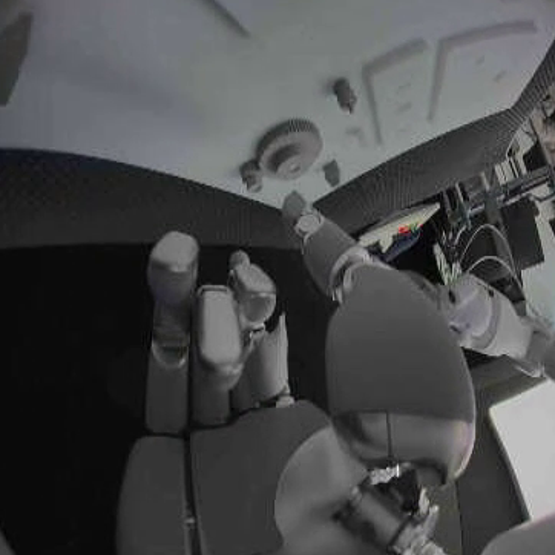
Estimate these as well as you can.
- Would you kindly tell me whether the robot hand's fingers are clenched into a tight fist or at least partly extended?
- The robot hand is open, with its fingers at least partly extended.
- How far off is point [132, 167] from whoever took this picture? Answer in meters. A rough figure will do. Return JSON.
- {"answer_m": 0.13}
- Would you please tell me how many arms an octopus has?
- An octopus has eight arms.
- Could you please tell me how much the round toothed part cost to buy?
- I'm sorry, but the photo can't show what the round toothed part cost.
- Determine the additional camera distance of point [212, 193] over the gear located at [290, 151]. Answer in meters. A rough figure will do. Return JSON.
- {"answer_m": 0.06}
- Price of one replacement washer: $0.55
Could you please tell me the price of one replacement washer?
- One replacement washer costs $0.55.
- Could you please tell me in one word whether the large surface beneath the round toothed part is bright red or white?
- White
